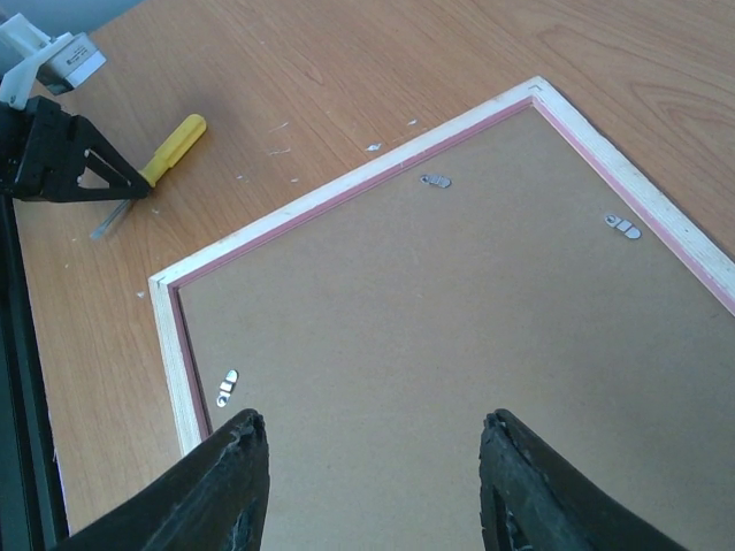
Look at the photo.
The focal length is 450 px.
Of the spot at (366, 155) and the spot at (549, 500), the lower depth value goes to the spot at (549, 500).
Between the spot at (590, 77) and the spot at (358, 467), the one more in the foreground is the spot at (358, 467).
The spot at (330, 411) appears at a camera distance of 281 mm.
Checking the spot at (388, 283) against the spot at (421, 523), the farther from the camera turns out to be the spot at (388, 283).
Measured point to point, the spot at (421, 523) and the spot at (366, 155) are 265 mm apart.
